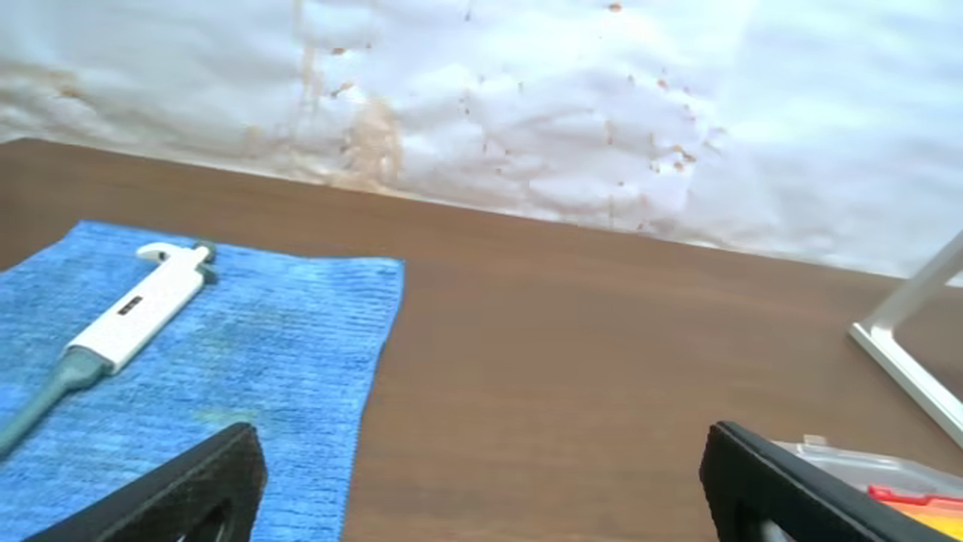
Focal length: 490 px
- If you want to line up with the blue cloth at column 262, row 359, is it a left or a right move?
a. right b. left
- b.
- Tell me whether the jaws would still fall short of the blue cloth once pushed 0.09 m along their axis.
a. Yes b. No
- a.
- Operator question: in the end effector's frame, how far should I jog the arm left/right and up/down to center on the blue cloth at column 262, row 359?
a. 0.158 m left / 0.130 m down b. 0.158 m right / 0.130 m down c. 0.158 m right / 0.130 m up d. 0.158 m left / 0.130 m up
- a.
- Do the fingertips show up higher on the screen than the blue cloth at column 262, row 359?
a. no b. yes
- a.
